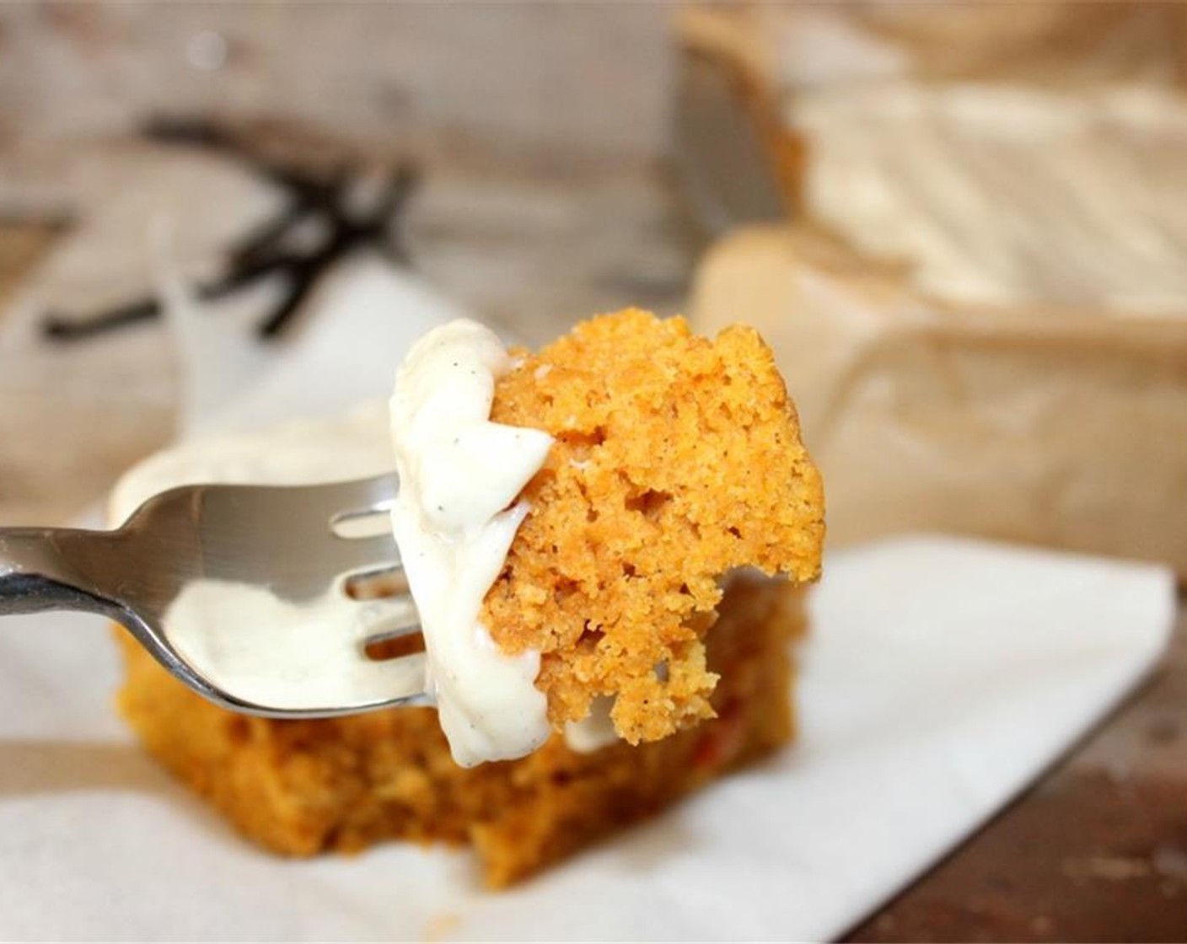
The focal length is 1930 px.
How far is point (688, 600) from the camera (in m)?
0.187
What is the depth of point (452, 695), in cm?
18.8
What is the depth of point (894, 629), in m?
0.277
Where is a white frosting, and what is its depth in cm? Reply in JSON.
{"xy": [463, 533], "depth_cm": 18.7}
